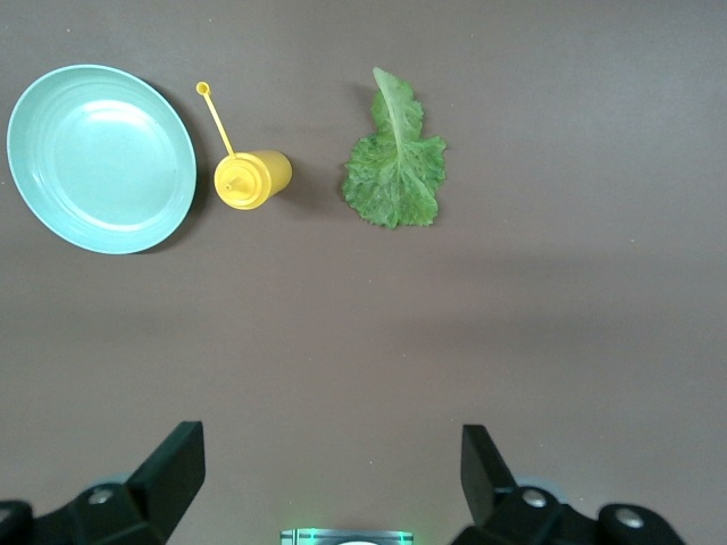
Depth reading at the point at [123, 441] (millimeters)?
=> 592
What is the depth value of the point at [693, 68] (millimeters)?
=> 478
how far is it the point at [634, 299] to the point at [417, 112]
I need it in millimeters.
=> 359
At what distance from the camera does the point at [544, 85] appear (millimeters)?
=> 480
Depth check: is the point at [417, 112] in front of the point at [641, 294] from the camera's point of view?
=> Yes
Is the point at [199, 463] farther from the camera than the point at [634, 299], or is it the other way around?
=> point at [634, 299]
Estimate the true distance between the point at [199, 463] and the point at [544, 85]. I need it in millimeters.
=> 499
